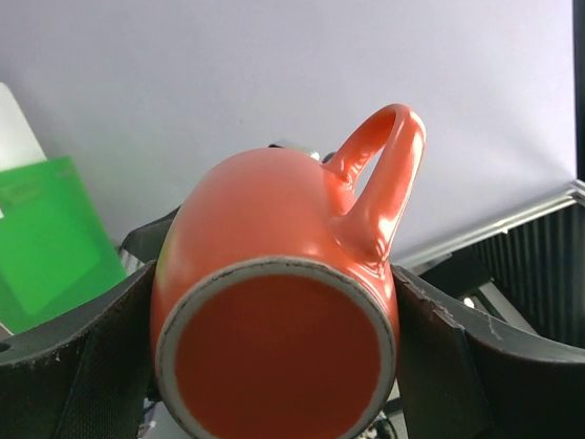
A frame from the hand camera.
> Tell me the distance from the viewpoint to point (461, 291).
Estimated at 99.0 cm.
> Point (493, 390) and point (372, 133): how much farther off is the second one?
The gap is 6.9 cm.
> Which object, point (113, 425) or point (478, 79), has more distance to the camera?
I'd go with point (478, 79).
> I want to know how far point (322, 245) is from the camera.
10.0 cm from the camera.
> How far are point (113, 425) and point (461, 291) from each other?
Roughly 101.1 cm in a straight line.
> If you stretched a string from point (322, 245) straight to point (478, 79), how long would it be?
It comes to 78.9 cm.
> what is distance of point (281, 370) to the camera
Approximately 10.4 cm.
